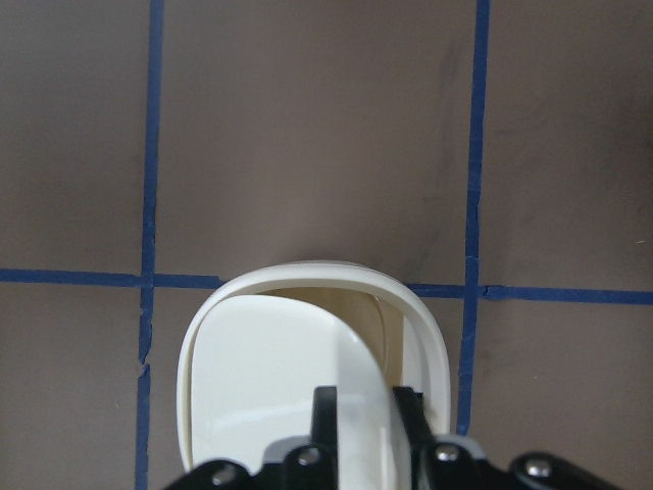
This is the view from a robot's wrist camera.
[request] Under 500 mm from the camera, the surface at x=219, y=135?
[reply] yes
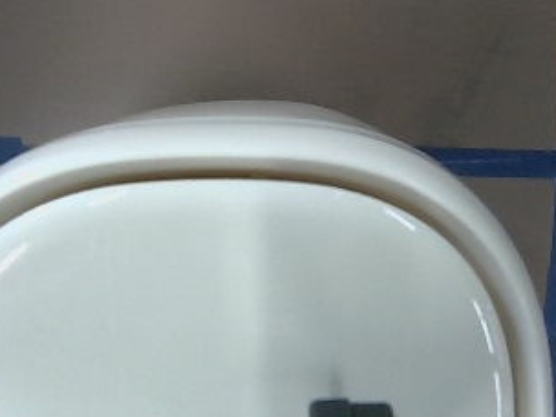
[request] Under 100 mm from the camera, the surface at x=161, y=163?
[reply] no
